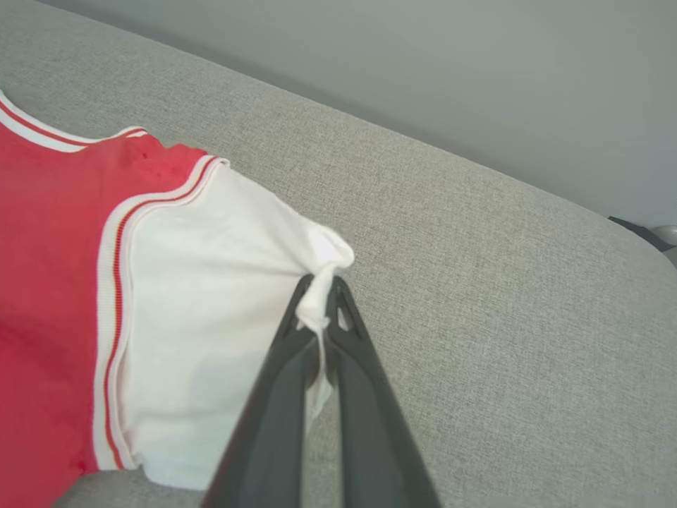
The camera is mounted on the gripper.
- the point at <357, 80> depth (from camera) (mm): 454
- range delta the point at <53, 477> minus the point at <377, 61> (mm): -269
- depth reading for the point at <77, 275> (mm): 186
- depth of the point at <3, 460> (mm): 145
